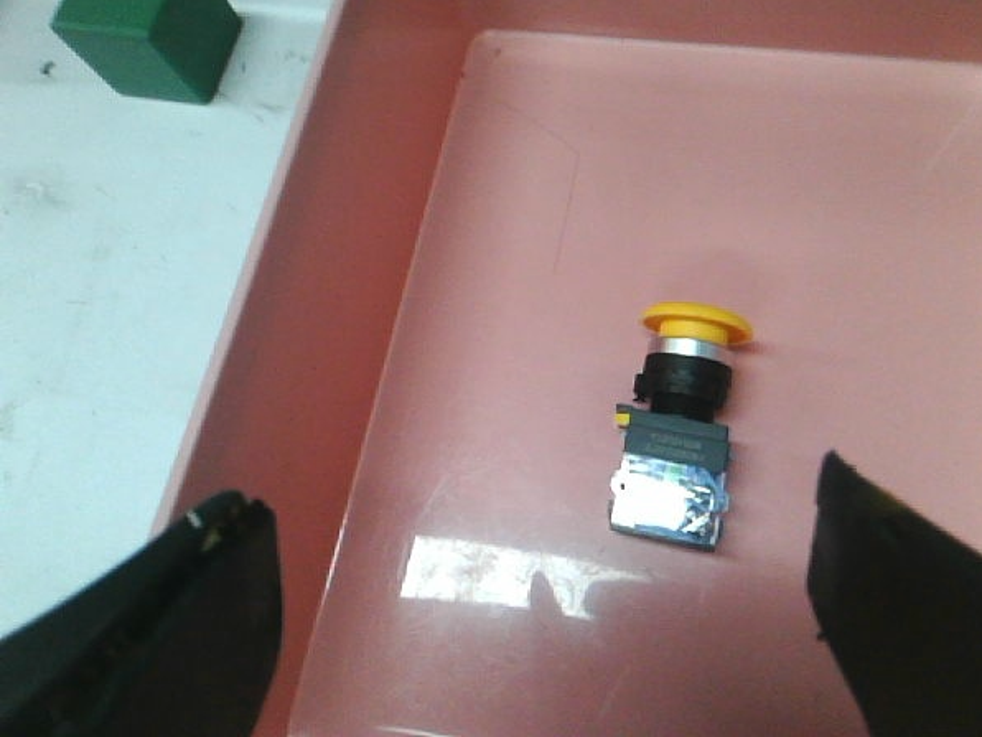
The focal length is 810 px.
(1) fingertips to the pink bin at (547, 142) under 15 cm?
Solution: no
(2) How far are you from the green cube? Measure from the fingertips.
Solution: The gap is 30.4 cm.
